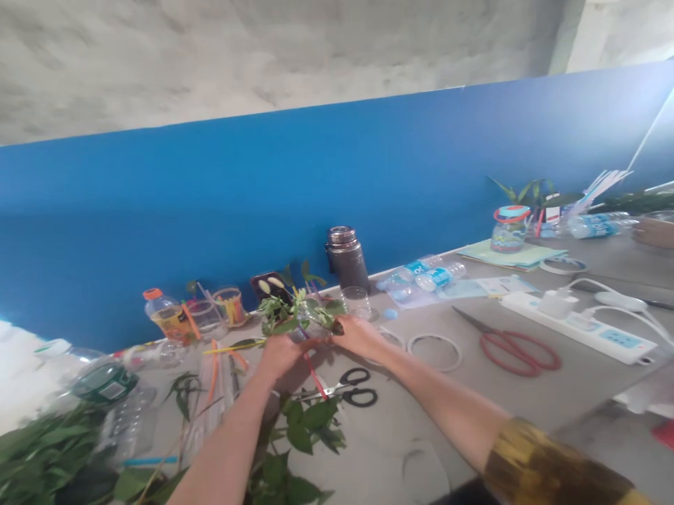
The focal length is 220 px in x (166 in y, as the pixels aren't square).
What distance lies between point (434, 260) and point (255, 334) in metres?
0.57

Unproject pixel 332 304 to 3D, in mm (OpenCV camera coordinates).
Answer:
(-14, 194, 620)

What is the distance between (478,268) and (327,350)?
20.14 inches

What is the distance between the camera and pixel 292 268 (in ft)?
1.89

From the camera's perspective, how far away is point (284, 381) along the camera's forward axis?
409 mm

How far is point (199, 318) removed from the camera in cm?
54.7

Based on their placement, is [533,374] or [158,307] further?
[158,307]

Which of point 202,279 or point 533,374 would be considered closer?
point 533,374

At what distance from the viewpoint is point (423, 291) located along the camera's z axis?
0.62 meters

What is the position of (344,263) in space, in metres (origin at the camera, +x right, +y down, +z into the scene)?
(0.016, 0.038, 0.565)

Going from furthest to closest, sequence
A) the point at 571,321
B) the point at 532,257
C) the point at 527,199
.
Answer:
1. the point at 527,199
2. the point at 532,257
3. the point at 571,321

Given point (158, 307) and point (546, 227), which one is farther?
point (546, 227)

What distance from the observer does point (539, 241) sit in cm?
78.6

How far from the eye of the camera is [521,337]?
0.44 meters

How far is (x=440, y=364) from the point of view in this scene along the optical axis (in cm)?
40.3

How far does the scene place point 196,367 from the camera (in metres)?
0.47

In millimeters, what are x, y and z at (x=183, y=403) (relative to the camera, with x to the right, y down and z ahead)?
(-281, 366, 391)

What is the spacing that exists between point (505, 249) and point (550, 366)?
493mm

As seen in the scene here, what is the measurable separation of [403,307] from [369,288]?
11.0cm

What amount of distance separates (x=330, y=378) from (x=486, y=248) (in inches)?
28.45

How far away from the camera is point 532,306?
1.579 ft

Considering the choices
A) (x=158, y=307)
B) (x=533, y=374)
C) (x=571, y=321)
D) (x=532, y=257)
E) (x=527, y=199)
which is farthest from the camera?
(x=527, y=199)

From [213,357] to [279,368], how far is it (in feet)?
0.75
